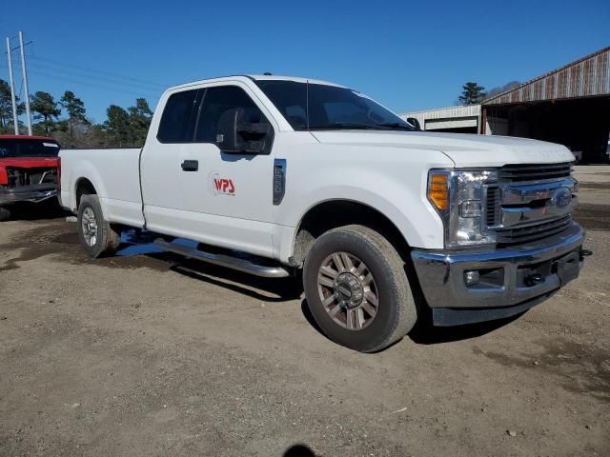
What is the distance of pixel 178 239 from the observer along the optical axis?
5477 mm

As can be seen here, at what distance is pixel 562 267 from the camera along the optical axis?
139 inches

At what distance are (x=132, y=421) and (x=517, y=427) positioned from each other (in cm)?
210

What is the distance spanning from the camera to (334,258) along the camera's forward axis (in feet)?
11.8

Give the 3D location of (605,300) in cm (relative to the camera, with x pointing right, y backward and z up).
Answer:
(285, -469, -68)

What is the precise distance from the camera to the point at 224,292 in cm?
512

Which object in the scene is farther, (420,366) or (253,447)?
(420,366)

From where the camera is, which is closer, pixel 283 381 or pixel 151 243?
pixel 283 381

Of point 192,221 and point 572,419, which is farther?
point 192,221

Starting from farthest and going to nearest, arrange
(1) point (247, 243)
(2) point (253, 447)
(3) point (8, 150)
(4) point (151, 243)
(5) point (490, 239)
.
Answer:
(3) point (8, 150) → (4) point (151, 243) → (1) point (247, 243) → (5) point (490, 239) → (2) point (253, 447)

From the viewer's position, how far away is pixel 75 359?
3.56 m

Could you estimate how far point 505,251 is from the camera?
3.09 metres

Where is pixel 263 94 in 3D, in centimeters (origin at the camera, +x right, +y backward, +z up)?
(-36, -429, 116)

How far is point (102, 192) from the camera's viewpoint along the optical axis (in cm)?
626

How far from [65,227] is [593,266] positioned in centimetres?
905

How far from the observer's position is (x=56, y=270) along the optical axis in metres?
6.16

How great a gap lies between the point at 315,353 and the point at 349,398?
667 millimetres

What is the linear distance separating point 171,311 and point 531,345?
3068 millimetres

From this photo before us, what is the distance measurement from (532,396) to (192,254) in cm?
318

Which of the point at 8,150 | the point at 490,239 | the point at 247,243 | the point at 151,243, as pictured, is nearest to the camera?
the point at 490,239

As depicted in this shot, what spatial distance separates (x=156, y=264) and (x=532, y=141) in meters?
4.70

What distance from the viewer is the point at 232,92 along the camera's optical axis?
4629 millimetres

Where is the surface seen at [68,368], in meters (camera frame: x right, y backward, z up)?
(-1.63, -3.41, -0.97)
